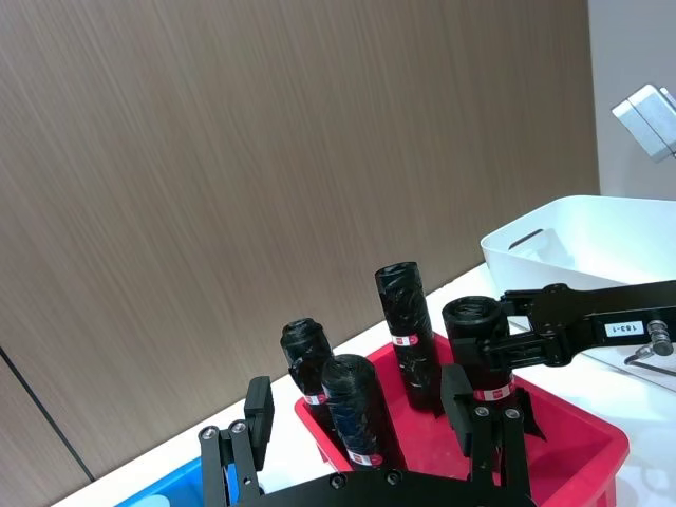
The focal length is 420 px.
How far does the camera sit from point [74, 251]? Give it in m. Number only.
0.459
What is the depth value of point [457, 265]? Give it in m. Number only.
0.730
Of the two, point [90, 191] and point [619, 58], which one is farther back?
point [619, 58]
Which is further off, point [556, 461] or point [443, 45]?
point [443, 45]
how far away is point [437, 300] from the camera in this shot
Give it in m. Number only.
0.679
